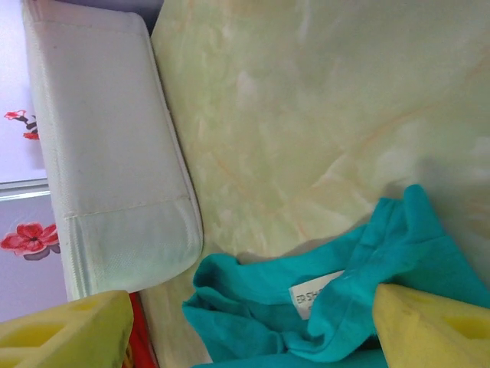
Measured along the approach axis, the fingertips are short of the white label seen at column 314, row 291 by 0.031 m.
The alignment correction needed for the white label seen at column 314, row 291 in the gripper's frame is 0.028 m to the right and 0.027 m down.
